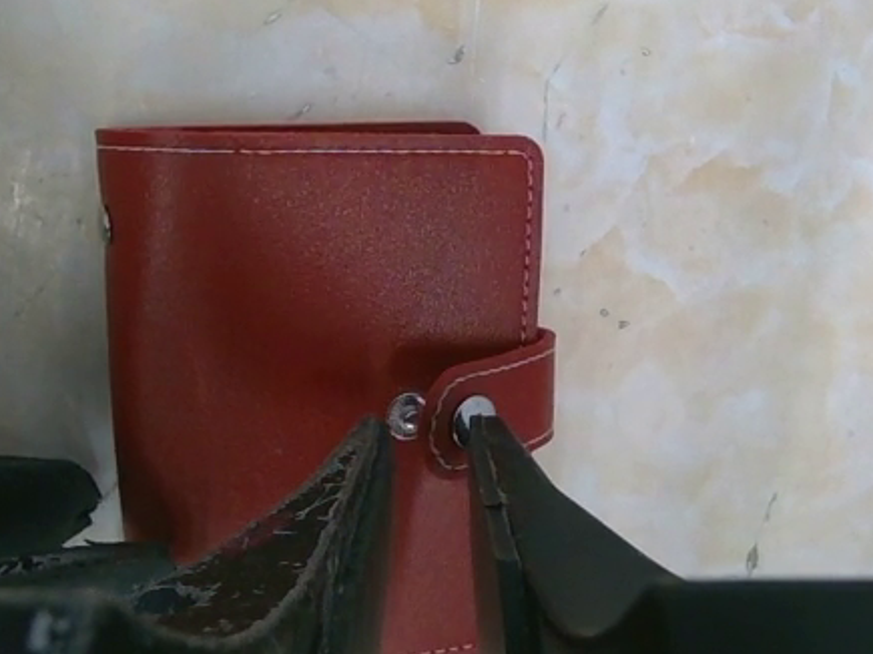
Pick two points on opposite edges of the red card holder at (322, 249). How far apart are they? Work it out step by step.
True size ≈ 8.1 cm
Opposite edges: (112, 409), (551, 384)
Size in pixels = sqrt((551 - 112)^2 + (409 - 384)^2) = 440 px
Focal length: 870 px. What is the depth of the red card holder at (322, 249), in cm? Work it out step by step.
Depth = focal length * true size / size in pixels = 870 * 8.1 / 440 = 16.0 cm
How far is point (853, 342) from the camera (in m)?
0.218
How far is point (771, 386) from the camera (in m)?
0.212
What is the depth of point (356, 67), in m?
0.166
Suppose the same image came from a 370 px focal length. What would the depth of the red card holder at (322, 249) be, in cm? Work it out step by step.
Depth = focal length * true size / size in pixels = 370 * 8.1 / 440 = 6.8 cm
